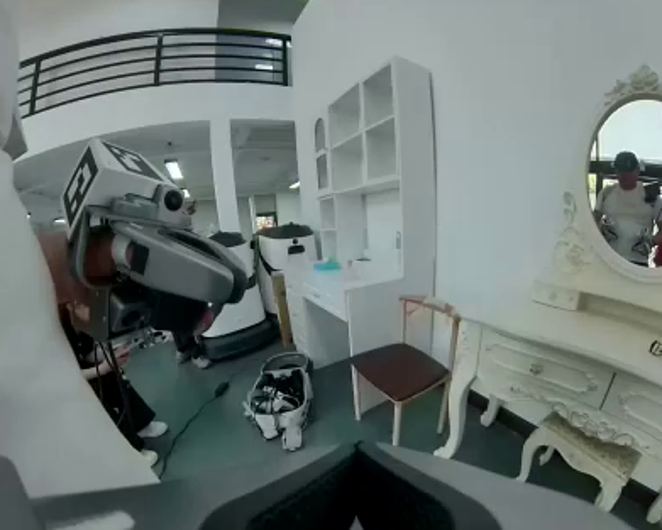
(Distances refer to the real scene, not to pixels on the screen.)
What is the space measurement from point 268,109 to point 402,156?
7.408ft

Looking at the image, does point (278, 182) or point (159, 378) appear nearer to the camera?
point (159, 378)

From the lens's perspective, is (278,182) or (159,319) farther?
(278,182)

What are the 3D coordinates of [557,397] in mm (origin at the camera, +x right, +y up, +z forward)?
(657, -349, 503)

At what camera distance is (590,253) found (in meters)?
0.701

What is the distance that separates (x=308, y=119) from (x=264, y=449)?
9.258 ft

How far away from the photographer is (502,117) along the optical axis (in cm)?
99.1

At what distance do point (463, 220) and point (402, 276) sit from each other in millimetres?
444

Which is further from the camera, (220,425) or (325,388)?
(325,388)

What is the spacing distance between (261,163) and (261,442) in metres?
4.304

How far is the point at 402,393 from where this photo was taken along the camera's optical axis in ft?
3.037

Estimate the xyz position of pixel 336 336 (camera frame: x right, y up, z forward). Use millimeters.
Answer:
(34, -543, 1918)

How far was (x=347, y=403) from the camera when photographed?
1435mm

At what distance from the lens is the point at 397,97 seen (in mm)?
1221

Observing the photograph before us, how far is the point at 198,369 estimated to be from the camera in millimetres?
1972

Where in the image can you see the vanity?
[615, 364]

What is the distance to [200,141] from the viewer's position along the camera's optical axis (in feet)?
10.185

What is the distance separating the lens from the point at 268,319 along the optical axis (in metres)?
2.401
